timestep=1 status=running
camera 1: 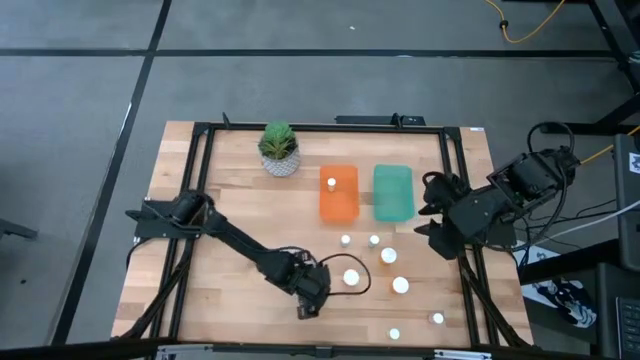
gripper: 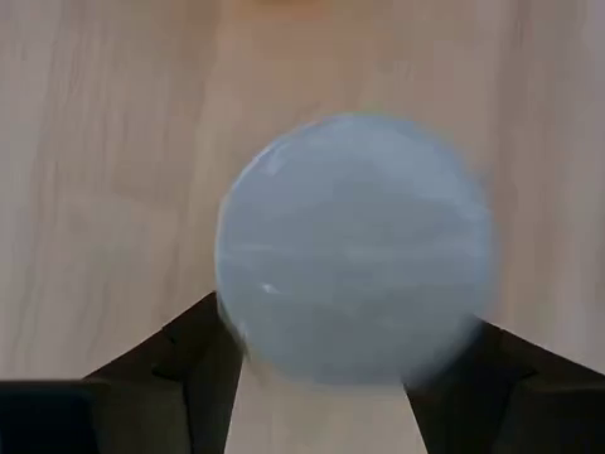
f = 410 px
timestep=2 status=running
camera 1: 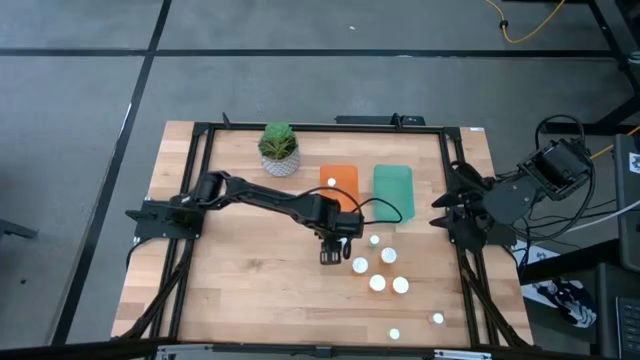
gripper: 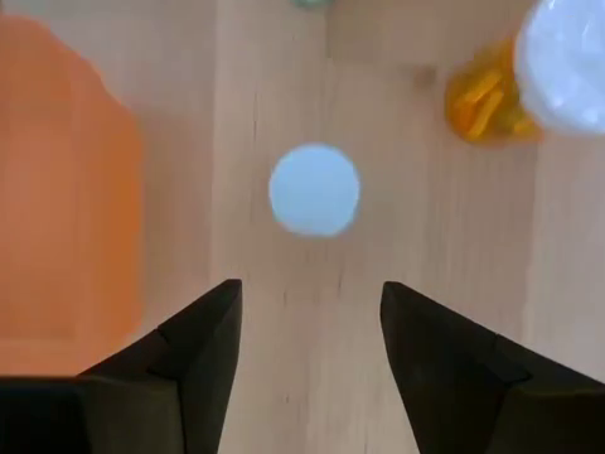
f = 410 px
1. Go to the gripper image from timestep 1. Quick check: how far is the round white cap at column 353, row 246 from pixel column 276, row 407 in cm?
Roughly 7.6cm.
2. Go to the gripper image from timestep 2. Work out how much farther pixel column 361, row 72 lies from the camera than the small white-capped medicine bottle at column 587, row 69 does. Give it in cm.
Estimated 6.2cm.
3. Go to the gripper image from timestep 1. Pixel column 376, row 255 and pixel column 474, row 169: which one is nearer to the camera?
Pixel column 376, row 255 is closer.
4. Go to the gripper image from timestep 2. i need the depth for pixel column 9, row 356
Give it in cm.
It's 17.9cm away.
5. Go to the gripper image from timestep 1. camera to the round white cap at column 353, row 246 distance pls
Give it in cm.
About 7.7cm from the camera.
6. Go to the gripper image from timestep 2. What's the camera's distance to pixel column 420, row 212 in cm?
Close to 18.3cm.
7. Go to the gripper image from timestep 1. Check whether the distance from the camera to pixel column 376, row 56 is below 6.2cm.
no
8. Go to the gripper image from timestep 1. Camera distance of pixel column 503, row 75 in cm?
It's 13.8cm away.
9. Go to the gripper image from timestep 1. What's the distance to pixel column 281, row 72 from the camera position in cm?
Pixel column 281, row 72 sits about 12.7cm away.
